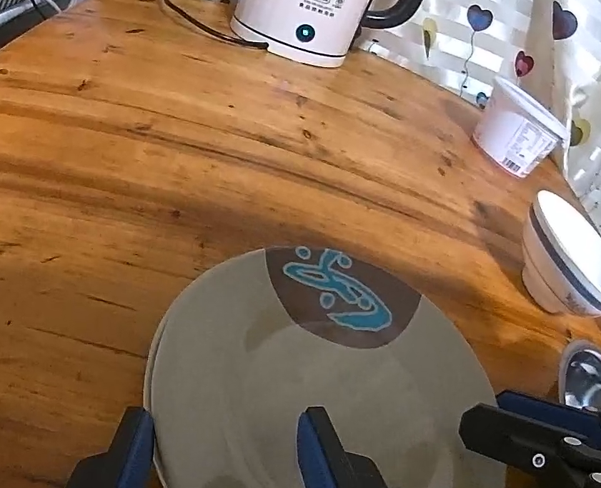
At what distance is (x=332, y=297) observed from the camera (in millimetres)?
188

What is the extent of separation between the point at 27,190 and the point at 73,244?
48 mm

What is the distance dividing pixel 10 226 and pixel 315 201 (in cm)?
18.1

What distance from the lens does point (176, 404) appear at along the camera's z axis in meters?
0.122

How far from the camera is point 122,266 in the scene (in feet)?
0.623

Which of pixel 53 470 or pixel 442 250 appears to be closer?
pixel 53 470

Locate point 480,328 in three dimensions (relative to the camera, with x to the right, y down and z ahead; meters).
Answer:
(0.119, 0.050, 0.265)

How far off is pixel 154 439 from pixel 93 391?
5.1cm

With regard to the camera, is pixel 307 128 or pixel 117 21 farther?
pixel 117 21

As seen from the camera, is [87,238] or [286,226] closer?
[87,238]

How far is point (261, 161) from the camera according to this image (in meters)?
0.290

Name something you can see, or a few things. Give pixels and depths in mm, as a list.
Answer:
- table [53, 201]: 200 mm

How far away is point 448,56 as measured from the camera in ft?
2.211

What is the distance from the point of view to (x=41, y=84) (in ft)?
0.889

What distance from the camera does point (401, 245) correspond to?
288 millimetres

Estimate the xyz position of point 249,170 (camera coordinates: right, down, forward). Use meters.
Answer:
(-0.031, -0.047, 0.278)

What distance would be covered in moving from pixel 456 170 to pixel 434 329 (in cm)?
27.0

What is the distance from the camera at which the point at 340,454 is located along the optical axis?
9.2 centimetres
